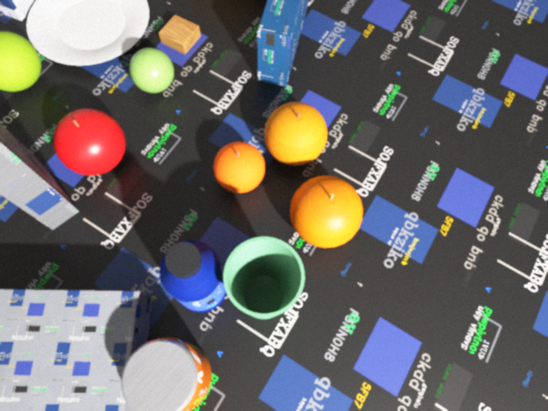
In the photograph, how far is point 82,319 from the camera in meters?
0.406

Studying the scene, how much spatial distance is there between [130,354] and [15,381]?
0.343 ft

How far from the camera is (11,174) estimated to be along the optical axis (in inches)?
15.31

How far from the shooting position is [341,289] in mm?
481

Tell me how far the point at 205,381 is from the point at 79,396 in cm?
11.5

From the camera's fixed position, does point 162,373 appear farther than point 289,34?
No

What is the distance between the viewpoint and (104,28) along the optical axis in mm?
609

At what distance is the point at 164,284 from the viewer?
38.6cm

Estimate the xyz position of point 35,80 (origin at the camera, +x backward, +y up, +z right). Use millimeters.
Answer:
(-558, 167, -319)

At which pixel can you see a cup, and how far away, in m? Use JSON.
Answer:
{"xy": [264, 276], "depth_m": 0.480}

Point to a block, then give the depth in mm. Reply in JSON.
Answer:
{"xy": [180, 34], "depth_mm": 587}

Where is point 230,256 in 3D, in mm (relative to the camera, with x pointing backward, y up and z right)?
(-380, -46, -39)

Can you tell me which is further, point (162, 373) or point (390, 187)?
point (390, 187)

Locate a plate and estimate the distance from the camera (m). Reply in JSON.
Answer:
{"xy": [86, 28], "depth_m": 0.608}

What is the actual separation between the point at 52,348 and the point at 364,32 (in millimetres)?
571

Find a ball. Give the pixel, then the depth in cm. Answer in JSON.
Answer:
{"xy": [151, 70], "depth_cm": 52.7}

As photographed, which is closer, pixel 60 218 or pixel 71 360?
pixel 71 360

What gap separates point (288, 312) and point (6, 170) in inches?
12.38

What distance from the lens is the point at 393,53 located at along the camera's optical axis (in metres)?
0.611

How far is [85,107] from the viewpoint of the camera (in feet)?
1.772

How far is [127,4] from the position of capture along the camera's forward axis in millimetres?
621
